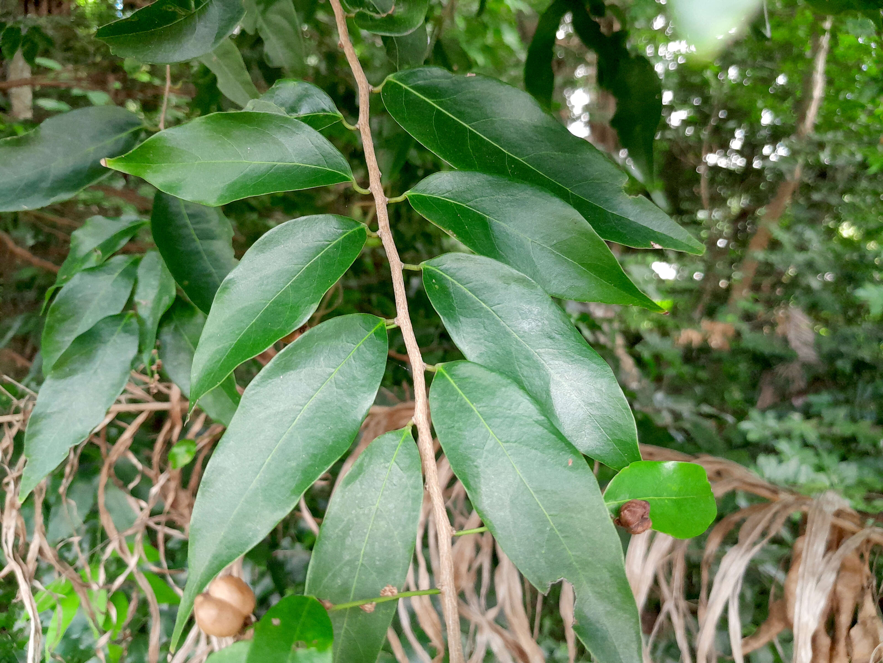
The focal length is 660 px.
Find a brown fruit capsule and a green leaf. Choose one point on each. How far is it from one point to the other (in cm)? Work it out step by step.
Brown fruit capsule: pixel (217, 616), depth ≈ 19.6 cm
Green leaf: pixel (283, 441), depth ≈ 18.7 cm
Offset in the image plane ≈ 5.8 cm
Depth offset = 19.6 - 18.7 = 0.9 cm
Total distance = √(offset in the image plane² + depth offset²) = √(5.8² + 0.9²) = 5.9 cm
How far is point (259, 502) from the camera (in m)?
0.180
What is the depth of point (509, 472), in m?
0.183
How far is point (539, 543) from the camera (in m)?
0.177
